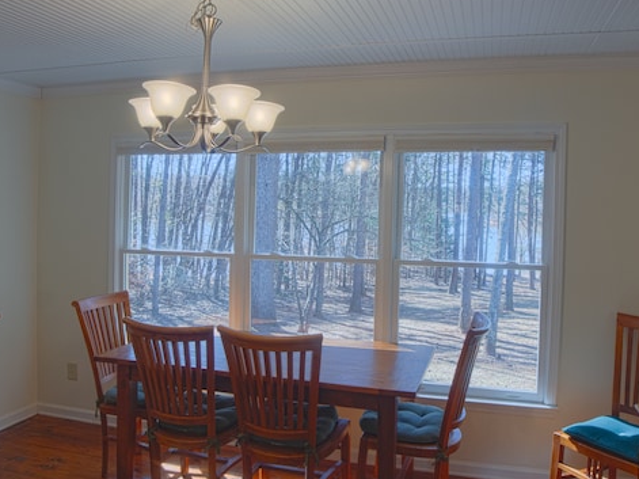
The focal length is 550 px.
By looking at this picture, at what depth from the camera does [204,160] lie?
3.81m

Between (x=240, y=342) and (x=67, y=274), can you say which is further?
(x=67, y=274)

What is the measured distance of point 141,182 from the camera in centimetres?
397

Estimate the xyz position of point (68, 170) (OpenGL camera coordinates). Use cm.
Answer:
(-182, 50, -408)

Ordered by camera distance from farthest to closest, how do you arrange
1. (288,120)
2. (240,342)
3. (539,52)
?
(288,120) → (539,52) → (240,342)

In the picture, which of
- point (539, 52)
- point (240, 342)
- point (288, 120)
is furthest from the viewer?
point (288, 120)

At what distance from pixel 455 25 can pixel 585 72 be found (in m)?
0.95

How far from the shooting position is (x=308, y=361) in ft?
8.83

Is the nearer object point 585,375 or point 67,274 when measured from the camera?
point 585,375

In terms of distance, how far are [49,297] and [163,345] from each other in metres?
2.04

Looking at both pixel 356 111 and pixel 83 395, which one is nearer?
pixel 356 111

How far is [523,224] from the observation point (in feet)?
10.5

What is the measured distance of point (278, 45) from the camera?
2.97 metres

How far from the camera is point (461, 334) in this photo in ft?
11.0

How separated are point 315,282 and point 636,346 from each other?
1886 mm

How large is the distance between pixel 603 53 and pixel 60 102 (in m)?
3.60

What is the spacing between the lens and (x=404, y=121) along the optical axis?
3.33 m

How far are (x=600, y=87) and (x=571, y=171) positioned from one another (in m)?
0.49

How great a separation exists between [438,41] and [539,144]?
84cm

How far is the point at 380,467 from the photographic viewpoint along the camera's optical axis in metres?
2.41

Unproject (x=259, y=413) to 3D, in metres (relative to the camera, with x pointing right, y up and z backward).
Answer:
(-0.27, -0.78, -2.48)

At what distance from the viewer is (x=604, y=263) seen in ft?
9.97

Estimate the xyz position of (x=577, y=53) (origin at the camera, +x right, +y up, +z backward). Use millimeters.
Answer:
(1412, 1017, -2975)
